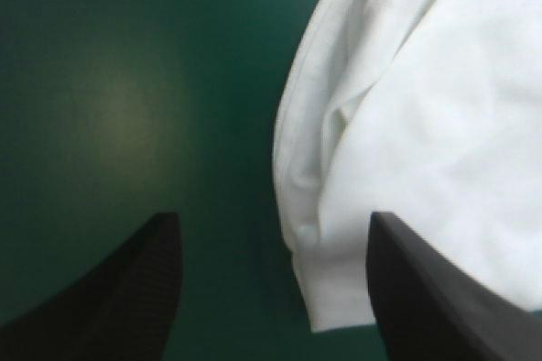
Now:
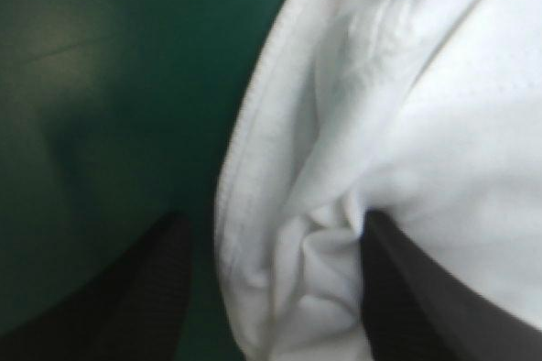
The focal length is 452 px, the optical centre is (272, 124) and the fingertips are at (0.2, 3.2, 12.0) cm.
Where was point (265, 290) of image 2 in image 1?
[306, 190]
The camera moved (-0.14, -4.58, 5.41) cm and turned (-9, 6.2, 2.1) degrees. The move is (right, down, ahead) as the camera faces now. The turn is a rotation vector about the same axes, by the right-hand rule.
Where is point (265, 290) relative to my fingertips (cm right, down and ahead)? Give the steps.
Same point in image 1: (306, 190)
Lens distortion: small
With the camera's turn undone = (306, 190) rotated by (9, -6.2, -2.1) degrees = (258, 118)
Parallax in y = 118 - 290 = -172 px
Pixels from centre = 118 - 124 = -6 px
Depth = (focal length * move down - pixels from centre * move ahead) / parallax = (452 * (-4.58) - (-6) * 5.41) / (-172) = (-2070.16 - (-32.46)) / (-172) = -2037.7 / (-172) = 11.8 cm
Right of the camera = (x - centre x) * depth / focal length = (265 - 272) * 11.8 / 452 = -0.2 cm
Down from the camera = (y - centre y) * depth / focal length = (290 - 124) * 11.8 / 452 = 4.3 cm
From the fingertips = (right, down, depth) - fingertips = (-0.2, 4.3, 11.8) - (0.2, 3.2, 12.0) = (-0.4, 1.1, -0.2) cm
Would the fingertips close on that exact spot? maybe
